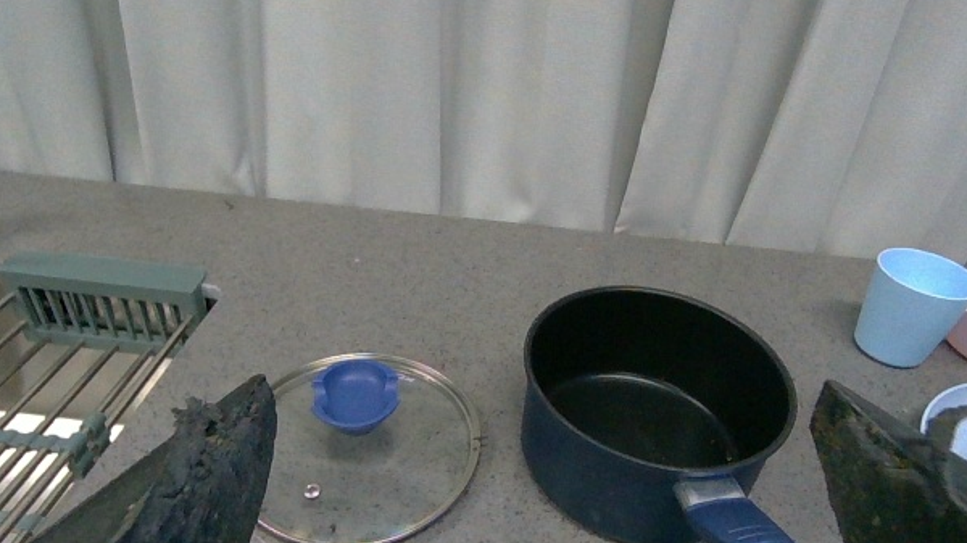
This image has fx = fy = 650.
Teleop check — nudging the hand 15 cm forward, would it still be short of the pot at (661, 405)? yes
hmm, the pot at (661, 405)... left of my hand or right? right
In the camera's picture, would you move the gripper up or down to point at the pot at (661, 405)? down
